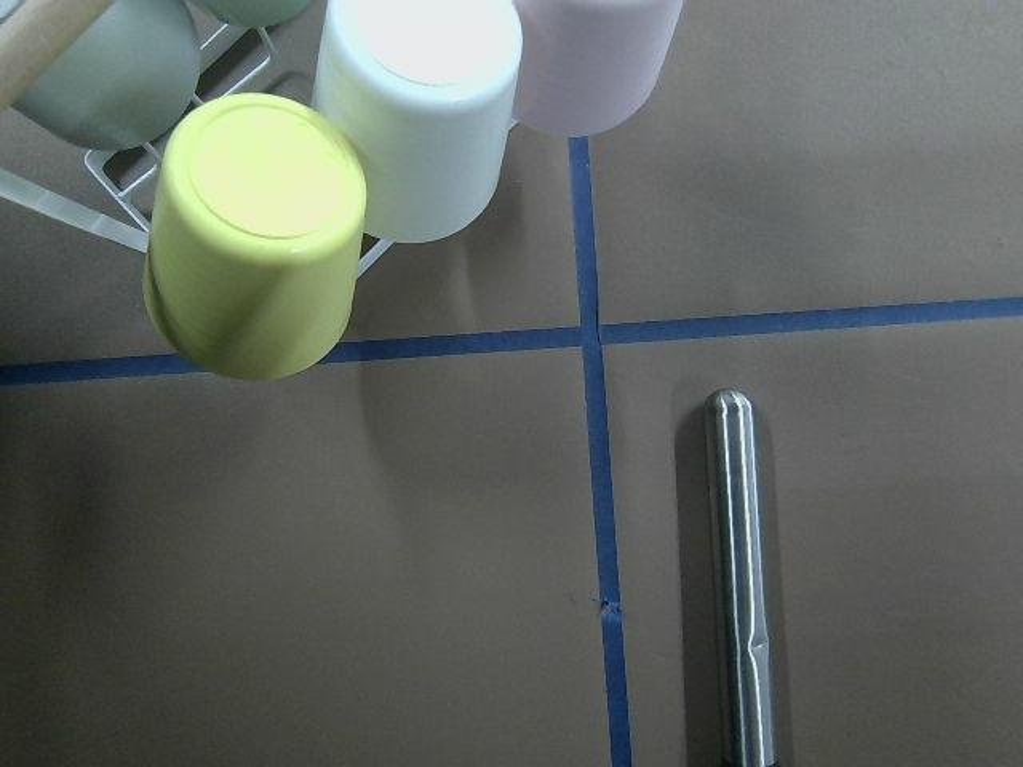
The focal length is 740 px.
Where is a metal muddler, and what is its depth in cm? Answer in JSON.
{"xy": [747, 707], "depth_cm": 34.5}
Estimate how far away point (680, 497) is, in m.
0.361
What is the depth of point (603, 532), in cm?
36.0
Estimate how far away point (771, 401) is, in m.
0.362
